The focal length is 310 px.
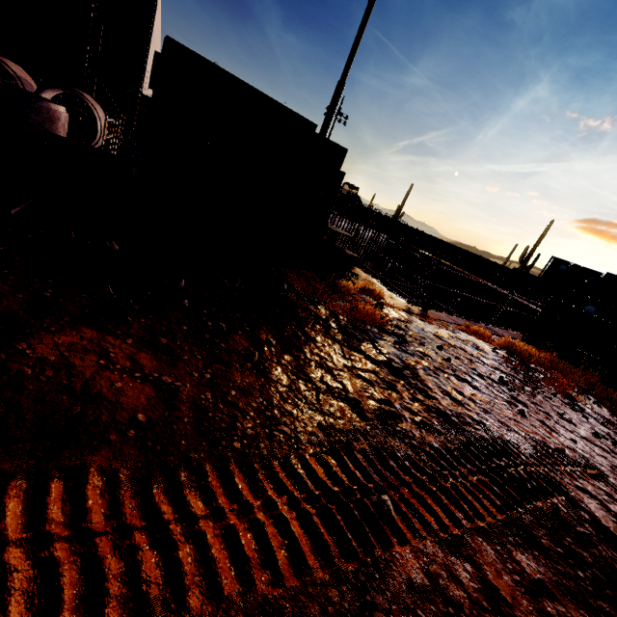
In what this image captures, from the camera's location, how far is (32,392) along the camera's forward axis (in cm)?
184

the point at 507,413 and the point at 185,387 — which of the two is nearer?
the point at 185,387

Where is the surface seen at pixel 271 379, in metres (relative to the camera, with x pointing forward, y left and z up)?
(3.04, 0.37, -0.70)

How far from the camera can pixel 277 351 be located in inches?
141

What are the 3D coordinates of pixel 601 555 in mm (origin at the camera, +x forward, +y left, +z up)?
(2598, -2464, -2082)

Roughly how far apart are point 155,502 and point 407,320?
618 cm

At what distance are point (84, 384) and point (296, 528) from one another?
1620 millimetres

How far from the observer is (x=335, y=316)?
534 centimetres

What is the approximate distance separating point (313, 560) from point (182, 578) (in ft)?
2.21

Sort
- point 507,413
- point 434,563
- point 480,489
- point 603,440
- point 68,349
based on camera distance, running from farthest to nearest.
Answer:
1. point 603,440
2. point 507,413
3. point 480,489
4. point 68,349
5. point 434,563

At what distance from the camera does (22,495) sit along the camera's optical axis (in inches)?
56.1

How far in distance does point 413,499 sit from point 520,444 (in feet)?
7.55

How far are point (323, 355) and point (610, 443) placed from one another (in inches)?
218

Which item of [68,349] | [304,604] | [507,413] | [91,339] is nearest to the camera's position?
[304,604]

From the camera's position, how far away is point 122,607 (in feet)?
4.03

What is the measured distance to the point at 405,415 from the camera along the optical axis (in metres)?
3.54

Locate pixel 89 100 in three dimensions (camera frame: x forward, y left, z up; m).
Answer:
(8.95, 6.37, 6.03)

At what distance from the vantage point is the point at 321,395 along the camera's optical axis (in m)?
3.22

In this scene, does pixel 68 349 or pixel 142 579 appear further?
pixel 68 349

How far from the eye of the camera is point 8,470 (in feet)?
4.80

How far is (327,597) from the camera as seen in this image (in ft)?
5.09

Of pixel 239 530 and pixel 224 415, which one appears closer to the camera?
pixel 239 530

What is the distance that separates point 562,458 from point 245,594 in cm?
421
